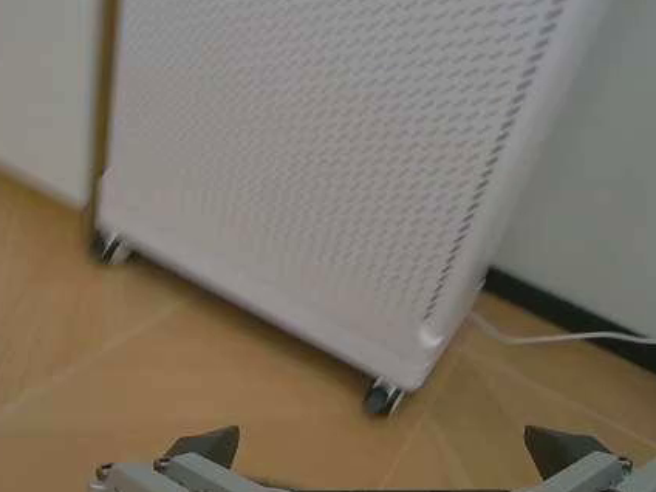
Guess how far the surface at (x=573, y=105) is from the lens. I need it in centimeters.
105.0
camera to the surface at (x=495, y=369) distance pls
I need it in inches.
39.5
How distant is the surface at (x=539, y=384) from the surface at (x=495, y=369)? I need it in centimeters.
7.7
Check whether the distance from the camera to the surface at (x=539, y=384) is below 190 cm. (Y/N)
Y
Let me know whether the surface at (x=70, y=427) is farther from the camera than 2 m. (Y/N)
N
